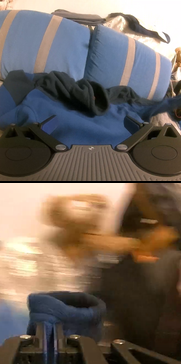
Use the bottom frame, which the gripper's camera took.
### What distance is there between the teddy bear @ 76,221 and the surface at 70,357? Tell me briefly.
The 3D distance between the teddy bear @ 76,221 and the surface at 70,357 comes to 594 mm.

### how far is the surface at 1,303 from the surface at 148,271 in real life
Tell me briefly.
A string stretched from the surface at 148,271 to the surface at 1,303 would measure 360 mm.

### What's the spatial distance between the surface at 11,282 and the surface at 161,278? Tell me briefly.
The straight-line distance between the surface at 11,282 and the surface at 161,278 is 370 mm.

### What's the depth of the teddy bear @ 76,221 in this frame? Tell me briefly.
In camera coordinates, the teddy bear @ 76,221 has a depth of 647 mm.

